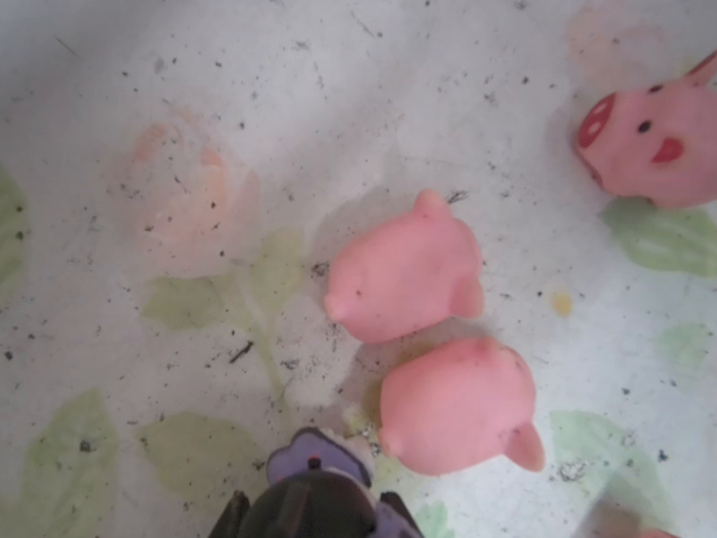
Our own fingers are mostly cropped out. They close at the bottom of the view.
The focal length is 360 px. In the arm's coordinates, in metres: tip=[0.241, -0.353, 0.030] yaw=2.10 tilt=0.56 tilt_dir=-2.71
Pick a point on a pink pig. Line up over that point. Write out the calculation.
Pink pig: pixel (674, 144)
Going straight down, the gripper lands at: (312, 520)
Gap right in the picture: about 0.104 m
Gap up in the picture: about 0.096 m
Picture right, in the arm's axes = (cos(yaw), sin(yaw)) = (cos(2.10), sin(2.10)) = (-0.505, 0.863)
Picture up, in the arm's axes = (-sin(yaw), cos(yaw)) = (-0.863, -0.505)
Move = gap right * picture right + gap up * picture up = 0.104 * (-0.505, 0.863) + 0.096 * (-0.863, -0.505) = (-0.135, 0.041) m
Goal = tip + move = (0.241, -0.353) + (-0.135, 0.041) = (0.106, -0.312) m
Length of the move = sqrt((-0.135)^2 + 0.041^2) = 0.141 m
Already lined up (within 0.02 m)? 0.141 >= 0.02, so no
